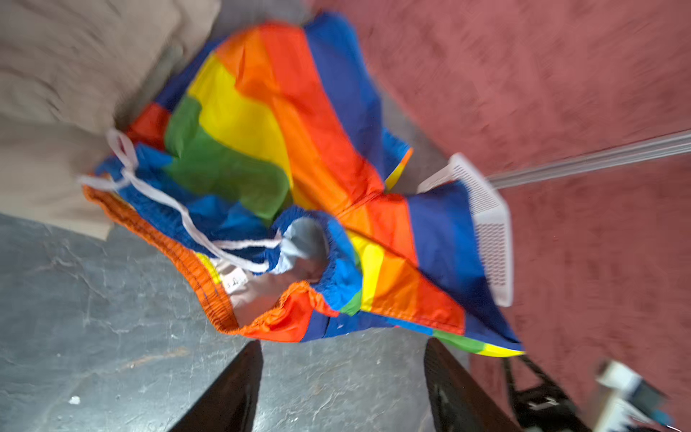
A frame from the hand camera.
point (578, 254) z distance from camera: 622mm.
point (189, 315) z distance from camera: 262mm.
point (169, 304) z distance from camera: 252mm.
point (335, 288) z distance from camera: 269mm.
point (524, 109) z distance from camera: 565mm.
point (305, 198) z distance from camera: 374mm.
